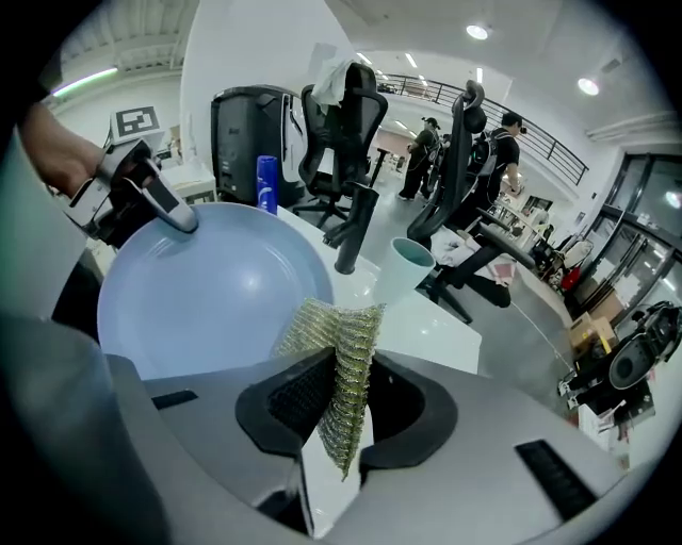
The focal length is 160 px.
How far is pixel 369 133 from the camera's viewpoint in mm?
752

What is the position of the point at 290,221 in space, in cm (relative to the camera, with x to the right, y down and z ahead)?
(-17.0, -14.2, 43.6)

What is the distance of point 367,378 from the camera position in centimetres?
7.7

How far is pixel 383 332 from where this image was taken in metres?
0.274

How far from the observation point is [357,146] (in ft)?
2.702

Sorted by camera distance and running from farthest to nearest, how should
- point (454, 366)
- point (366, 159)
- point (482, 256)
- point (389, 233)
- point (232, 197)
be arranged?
point (389, 233)
point (232, 197)
point (366, 159)
point (482, 256)
point (454, 366)

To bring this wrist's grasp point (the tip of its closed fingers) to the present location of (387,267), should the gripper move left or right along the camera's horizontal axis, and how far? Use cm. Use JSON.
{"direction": "right", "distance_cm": 6.9}

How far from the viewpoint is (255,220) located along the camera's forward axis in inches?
7.33

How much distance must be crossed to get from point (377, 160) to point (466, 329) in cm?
122.2

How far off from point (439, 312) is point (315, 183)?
1.051 metres

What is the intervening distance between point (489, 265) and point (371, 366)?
63.6cm

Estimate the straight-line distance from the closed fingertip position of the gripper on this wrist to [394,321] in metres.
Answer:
0.210

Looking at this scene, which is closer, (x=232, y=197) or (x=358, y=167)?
(x=358, y=167)

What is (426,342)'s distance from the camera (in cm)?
27.0

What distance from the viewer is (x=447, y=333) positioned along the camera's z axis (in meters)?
0.286

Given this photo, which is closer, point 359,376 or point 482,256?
point 359,376

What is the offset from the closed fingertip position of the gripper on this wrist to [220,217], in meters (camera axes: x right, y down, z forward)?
(-0.161, -0.123, 0.063)

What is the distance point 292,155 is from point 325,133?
584 mm

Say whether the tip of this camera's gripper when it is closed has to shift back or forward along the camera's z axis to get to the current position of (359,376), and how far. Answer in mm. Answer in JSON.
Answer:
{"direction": "back", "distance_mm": 30}

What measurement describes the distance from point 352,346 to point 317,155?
116.5 centimetres

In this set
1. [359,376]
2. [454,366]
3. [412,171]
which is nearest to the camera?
[359,376]

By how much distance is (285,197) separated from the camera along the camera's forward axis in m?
1.411

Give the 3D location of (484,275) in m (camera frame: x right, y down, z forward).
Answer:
(0.506, 0.015, 0.501)

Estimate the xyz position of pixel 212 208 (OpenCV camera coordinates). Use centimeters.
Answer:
(-17.6, -8.1, 16.2)

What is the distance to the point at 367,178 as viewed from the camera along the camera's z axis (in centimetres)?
104.9

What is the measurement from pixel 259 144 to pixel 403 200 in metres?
2.301

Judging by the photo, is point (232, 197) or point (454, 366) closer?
point (454, 366)
